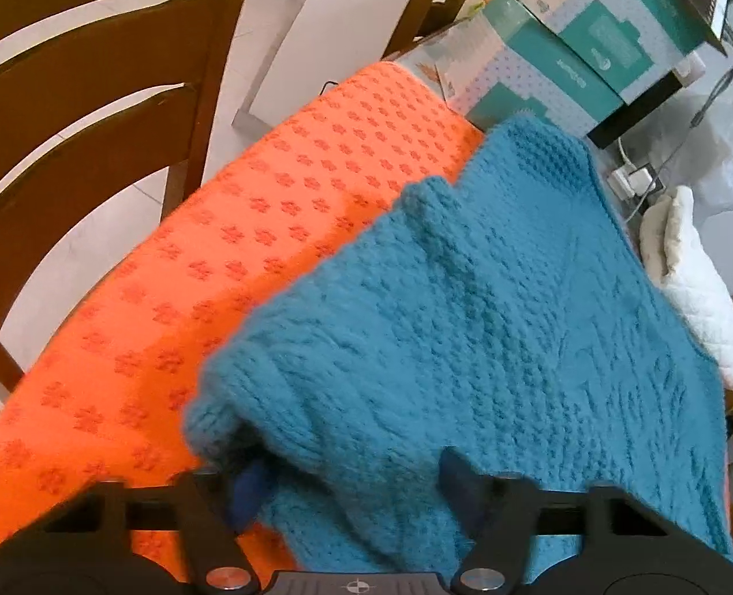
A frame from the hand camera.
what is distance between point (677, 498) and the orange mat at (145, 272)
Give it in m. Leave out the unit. 0.481
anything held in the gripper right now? No, jaws look open and empty
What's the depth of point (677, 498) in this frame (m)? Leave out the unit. 0.315
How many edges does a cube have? A cube has 12 edges.
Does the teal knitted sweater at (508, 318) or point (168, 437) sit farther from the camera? teal knitted sweater at (508, 318)
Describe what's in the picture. A wrist-camera view of a teal knitted garment on a table with an orange patterned cover, with a brown wooden chair at the left and boxes, cables and a white padded cloth at the back.
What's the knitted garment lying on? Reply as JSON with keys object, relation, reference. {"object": "knitted garment", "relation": "on", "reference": "orange patterned table cover"}
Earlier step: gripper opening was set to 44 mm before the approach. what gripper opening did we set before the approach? 44 mm
